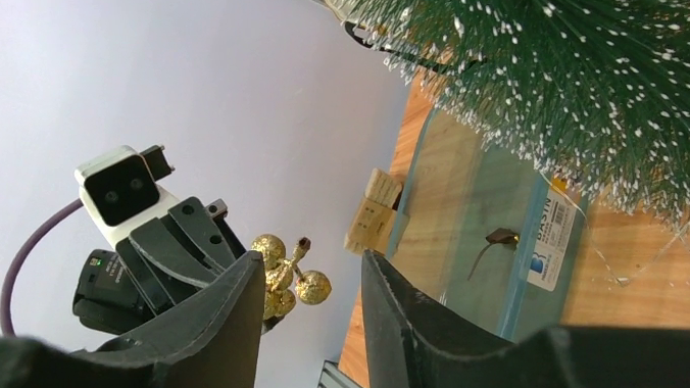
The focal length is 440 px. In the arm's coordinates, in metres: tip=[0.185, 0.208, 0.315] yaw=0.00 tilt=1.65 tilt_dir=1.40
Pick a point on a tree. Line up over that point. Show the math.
Tree: at (594, 57)
Where the gripper would land: right of the image
Offset right in the image ≈ 0.094 m (measured in the arm's xy plane; from this camera angle, the point appears left of the landing spot)
Offset up in the image ≈ 0.017 m
Image right, in the arm's axes = (cos(yaw), sin(yaw)) = (cos(0.00), sin(0.00)) = (1.000, 0.000)
Image up, in the arm's axes = (-sin(yaw), cos(yaw)) = (0.000, 1.000)
Move = offset right × image right + offset up × image up = 0.094 × (1.000, 0.000) + 0.017 × (0.000, 1.000) = (0.094, 0.017) m
Goal = tip + move = (0.185, 0.208) + (0.094, 0.017) = (0.279, 0.225) m
Distance to move = √(0.094² + 0.017²) = 0.096 m
Lined up already (within 0.02 m)? 0.096 ≥ 0.02, so no
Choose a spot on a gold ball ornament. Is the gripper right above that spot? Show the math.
Gold ball ornament: at (311, 286)
Where the gripper would land: right of the image
Offset right in the image ≈ -0.018 m
Offset up in the image ≈ 0.010 m
Image right, in the arm's axes = (cos(yaw), sin(yaw)) = (cos(0.00), sin(0.00)) = (1.000, 0.000)
Image up, in the arm's axes = (-sin(yaw), cos(yaw)) = (0.000, 1.000)
Move = offset right × image right + offset up × image up = -0.018 × (1.000, 0.000) + 0.010 × (0.000, 1.000) = (-0.018, 0.010) m
Goal = tip + move = (0.185, 0.208) + (-0.018, 0.010) = (0.167, 0.218) m
Distance to move = √((-0.018)² + 0.010²) = 0.021 m
Lined up (within 0.02 m)? 0.021 ≥ 0.02, so no
